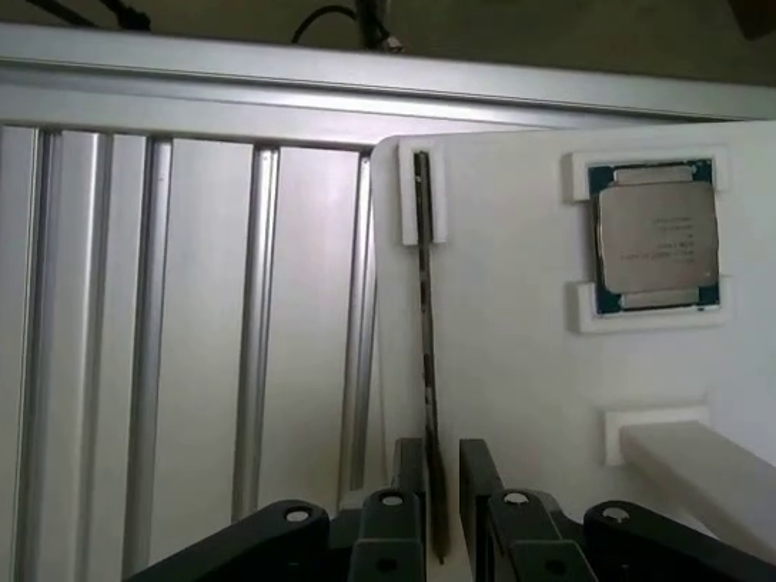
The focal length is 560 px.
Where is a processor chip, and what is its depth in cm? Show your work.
Position in the image: (654, 210)
Opposite edges: (651, 164), (659, 308)
Size in the image = sqrt((659 - 651)^2 + (308 - 164)^2) = 144 px
True size: about 5.1 cm
Distance = focal length * true size / size in the image = 560 * 5.1 / 144 = 19.8 cm
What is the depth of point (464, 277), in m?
0.206
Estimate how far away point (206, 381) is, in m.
0.210
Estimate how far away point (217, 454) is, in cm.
21.0
